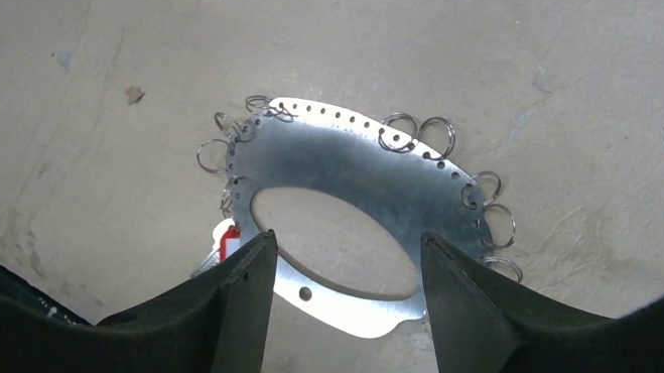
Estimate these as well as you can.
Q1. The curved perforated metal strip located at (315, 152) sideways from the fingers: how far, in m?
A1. About 0.019m left.

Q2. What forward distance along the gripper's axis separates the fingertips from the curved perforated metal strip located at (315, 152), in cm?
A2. 11.2cm or so.

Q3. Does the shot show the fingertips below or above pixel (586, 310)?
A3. In the shot, the fingertips are above pixel (586, 310).

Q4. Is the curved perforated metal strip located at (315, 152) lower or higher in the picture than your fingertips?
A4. In the picture, the curved perforated metal strip located at (315, 152) appears higher than the fingertips.

